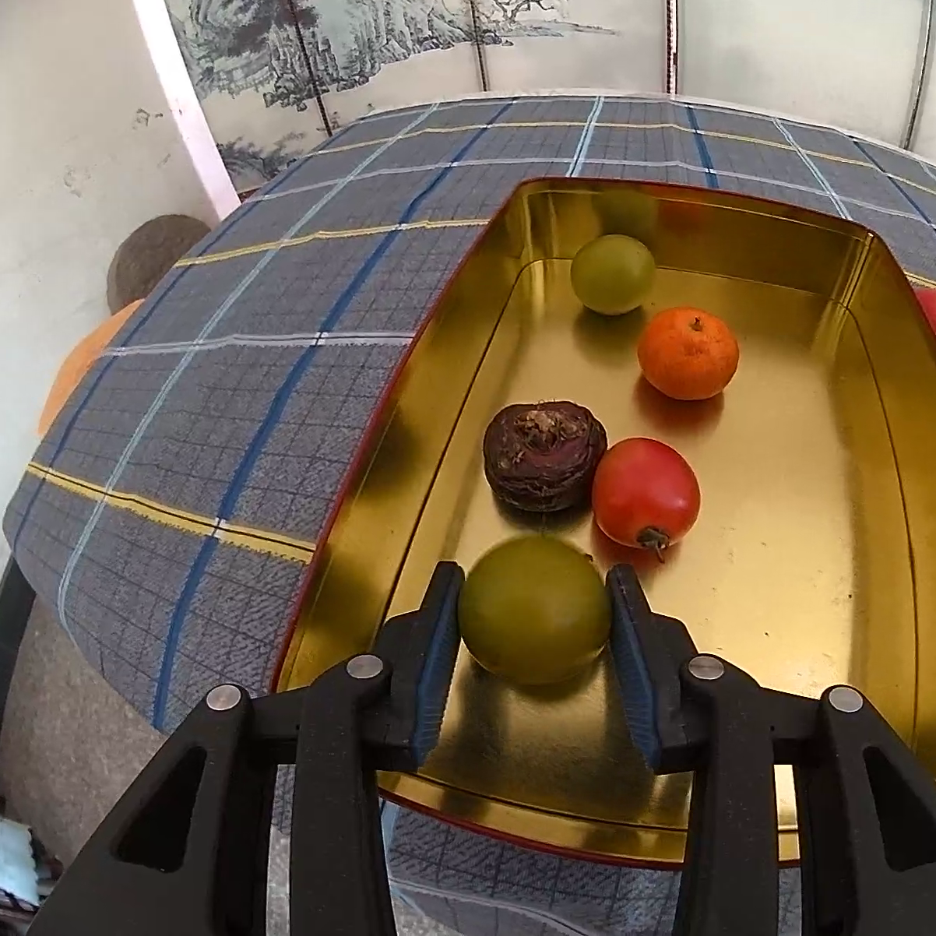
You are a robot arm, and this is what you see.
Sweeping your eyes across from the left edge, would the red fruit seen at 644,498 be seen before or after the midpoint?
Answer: after
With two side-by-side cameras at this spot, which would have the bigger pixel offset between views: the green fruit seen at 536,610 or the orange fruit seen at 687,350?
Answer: the green fruit
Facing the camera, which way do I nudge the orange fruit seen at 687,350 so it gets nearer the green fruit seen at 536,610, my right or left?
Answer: right
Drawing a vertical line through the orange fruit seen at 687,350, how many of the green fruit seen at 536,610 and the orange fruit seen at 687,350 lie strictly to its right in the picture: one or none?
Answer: none
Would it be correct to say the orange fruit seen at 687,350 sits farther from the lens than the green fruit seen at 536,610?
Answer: yes
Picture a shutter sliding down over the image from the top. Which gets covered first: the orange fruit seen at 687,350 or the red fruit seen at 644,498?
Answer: the orange fruit
